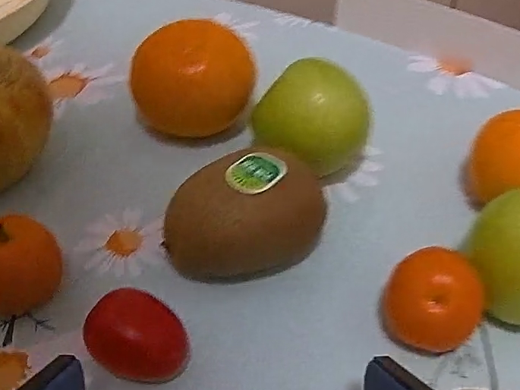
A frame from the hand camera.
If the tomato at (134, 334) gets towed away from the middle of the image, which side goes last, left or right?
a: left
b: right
b
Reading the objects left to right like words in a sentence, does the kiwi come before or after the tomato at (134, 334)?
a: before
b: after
b
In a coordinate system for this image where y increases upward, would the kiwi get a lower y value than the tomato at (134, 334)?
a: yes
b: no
b
